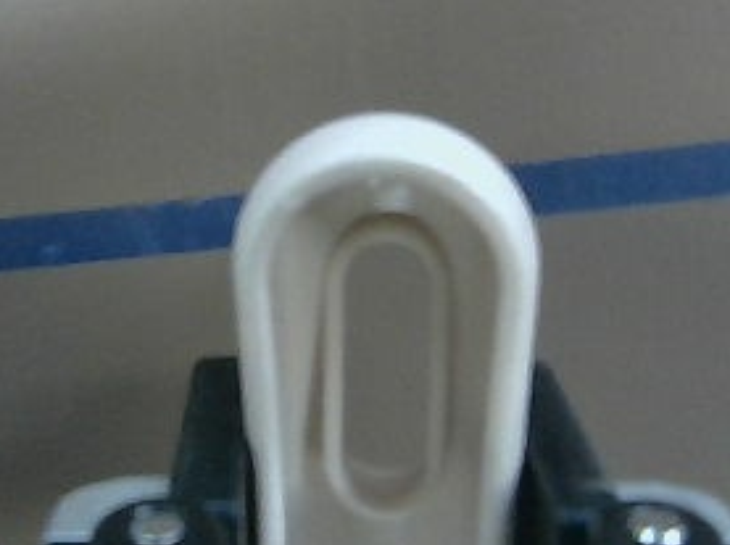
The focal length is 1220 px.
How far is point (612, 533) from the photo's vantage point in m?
0.112

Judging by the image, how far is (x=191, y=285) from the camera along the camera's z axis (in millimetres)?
226

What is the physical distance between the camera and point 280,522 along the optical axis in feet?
0.459

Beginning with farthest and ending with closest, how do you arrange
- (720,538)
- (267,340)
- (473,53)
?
(473,53) → (267,340) → (720,538)

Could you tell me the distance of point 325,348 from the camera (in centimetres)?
14.9

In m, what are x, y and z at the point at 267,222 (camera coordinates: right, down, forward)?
(-0.011, -0.005, 0.133)

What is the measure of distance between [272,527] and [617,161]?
112 mm

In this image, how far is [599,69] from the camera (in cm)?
21.8

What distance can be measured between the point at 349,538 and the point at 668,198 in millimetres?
102

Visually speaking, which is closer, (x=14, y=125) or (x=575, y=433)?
(x=575, y=433)

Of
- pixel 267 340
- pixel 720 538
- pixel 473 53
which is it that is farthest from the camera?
pixel 473 53

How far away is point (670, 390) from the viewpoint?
23.1cm

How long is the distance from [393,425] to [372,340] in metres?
0.018

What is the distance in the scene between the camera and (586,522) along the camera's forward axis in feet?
0.398

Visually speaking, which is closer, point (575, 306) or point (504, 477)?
point (504, 477)

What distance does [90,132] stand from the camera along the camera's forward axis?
22.0cm

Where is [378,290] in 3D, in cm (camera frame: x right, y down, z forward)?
(0.2, 0.3, 23.2)

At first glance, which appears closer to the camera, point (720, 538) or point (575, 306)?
point (720, 538)

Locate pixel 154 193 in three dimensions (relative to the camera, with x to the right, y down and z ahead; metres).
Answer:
(-0.039, -0.015, 0.223)

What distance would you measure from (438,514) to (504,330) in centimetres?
2.9

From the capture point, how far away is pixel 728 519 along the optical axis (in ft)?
0.384

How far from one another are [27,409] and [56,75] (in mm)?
64

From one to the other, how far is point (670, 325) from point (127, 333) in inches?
3.94
